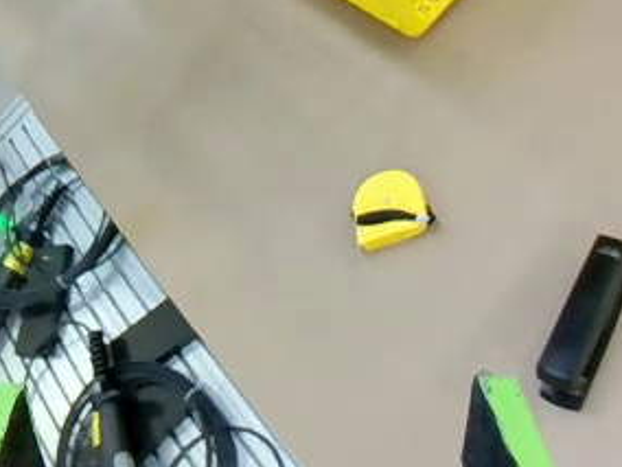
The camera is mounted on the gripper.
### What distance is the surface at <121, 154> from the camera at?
0.830 metres from the camera.

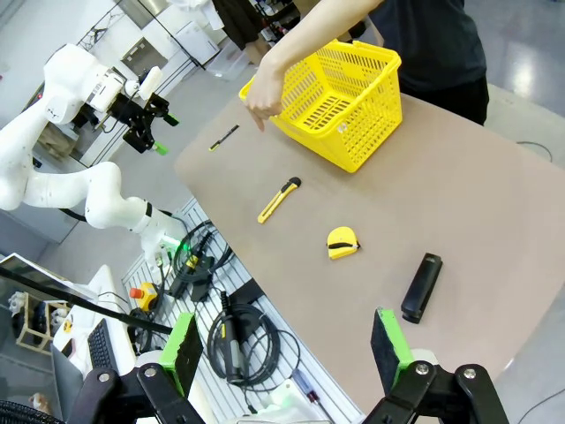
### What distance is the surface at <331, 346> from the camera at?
0.557 metres from the camera.

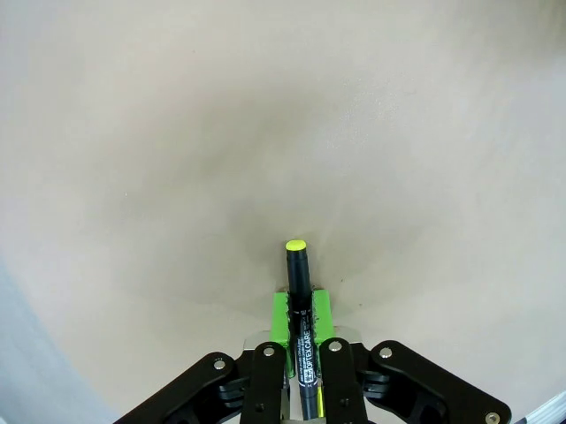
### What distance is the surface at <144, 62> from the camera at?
0.127 metres from the camera.

